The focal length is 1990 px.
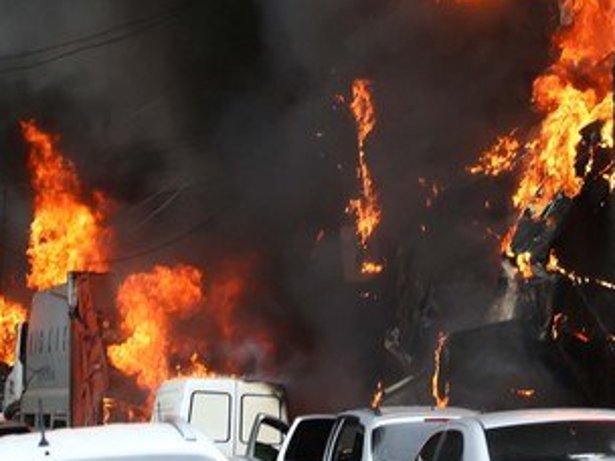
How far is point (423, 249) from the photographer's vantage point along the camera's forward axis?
30364 mm

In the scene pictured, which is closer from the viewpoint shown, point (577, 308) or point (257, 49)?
point (577, 308)

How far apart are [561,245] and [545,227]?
34cm

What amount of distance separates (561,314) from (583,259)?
80 cm

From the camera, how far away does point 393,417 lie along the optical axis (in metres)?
17.9

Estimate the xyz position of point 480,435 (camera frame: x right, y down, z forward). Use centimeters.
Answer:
(116, 138, 1338)

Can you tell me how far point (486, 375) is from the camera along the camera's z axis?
26.9 metres

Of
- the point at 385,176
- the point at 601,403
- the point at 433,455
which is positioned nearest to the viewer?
the point at 433,455

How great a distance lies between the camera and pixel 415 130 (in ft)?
105

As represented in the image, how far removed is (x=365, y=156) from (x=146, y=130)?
846 cm

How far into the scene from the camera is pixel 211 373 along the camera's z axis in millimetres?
36049

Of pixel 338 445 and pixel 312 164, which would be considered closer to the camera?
pixel 338 445

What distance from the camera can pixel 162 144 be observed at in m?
40.1

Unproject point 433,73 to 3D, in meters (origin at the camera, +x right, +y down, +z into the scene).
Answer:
(2.02, -2.51, 31.86)

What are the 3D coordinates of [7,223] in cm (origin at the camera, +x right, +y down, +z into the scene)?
(-709, -17, 4751)

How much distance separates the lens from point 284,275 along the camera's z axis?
36.2m

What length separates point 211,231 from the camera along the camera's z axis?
38613 millimetres

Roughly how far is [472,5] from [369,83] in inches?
112

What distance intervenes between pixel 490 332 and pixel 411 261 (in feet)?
12.7

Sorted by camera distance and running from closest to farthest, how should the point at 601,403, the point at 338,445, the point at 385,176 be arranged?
1. the point at 338,445
2. the point at 601,403
3. the point at 385,176

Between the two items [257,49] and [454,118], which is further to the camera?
[257,49]

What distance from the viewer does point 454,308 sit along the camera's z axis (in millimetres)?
28420

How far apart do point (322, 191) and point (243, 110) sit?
11.4ft
